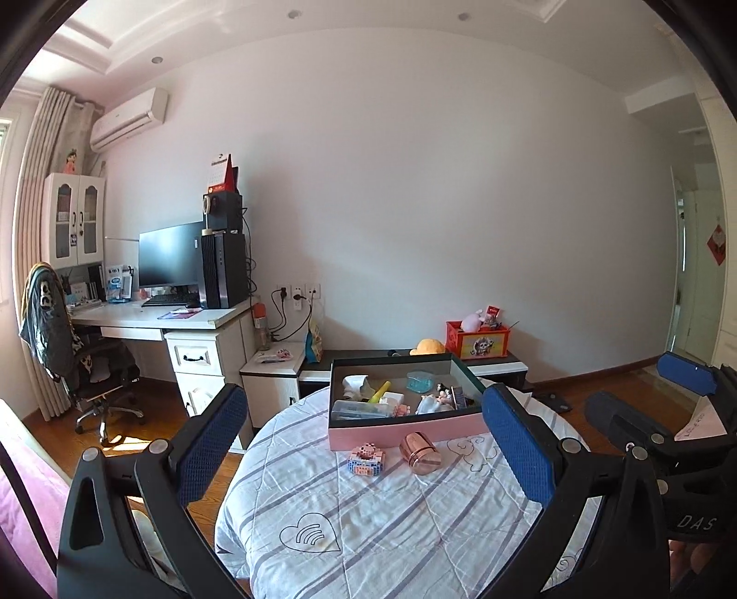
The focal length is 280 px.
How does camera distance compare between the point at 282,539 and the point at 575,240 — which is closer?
the point at 282,539

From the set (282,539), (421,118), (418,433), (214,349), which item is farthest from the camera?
(421,118)

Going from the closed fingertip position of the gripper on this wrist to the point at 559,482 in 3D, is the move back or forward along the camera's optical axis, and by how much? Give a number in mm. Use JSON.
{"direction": "back", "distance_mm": 82}

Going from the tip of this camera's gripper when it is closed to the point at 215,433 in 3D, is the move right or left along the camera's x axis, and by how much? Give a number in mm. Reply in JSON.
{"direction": "left", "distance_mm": 48}

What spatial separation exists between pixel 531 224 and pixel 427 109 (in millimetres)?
966

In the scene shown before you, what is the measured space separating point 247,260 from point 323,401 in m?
1.251

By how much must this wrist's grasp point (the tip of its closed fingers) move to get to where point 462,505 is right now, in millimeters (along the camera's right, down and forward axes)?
(125, 218, 142)

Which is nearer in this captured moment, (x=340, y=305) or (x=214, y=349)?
(x=214, y=349)

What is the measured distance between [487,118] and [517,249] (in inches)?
34.36

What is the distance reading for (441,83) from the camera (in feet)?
4.446

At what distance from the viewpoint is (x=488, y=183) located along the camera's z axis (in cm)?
148.3

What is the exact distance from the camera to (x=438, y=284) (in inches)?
62.65

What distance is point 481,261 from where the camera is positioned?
156.7 centimetres

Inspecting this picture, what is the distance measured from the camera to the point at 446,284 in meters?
1.593

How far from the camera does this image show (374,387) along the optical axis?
0.593m

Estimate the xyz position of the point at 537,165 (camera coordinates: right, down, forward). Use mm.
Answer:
(1151, -909, 1448)

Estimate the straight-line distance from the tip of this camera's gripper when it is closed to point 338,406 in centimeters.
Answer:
32.5

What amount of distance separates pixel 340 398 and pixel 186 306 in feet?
3.895

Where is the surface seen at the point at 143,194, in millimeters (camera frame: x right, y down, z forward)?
(-1570, -782, 1476)

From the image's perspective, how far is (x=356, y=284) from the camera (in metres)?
1.591

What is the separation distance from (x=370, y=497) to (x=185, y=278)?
1.572 metres

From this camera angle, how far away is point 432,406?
423mm

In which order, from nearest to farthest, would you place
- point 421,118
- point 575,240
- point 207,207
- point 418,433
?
point 418,433 → point 207,207 → point 421,118 → point 575,240

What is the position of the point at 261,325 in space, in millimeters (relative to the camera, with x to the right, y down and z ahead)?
(-556, 118, 1499)

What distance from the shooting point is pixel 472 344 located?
1.436 m

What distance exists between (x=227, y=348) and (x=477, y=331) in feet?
4.159

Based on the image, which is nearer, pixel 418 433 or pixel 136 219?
pixel 418 433
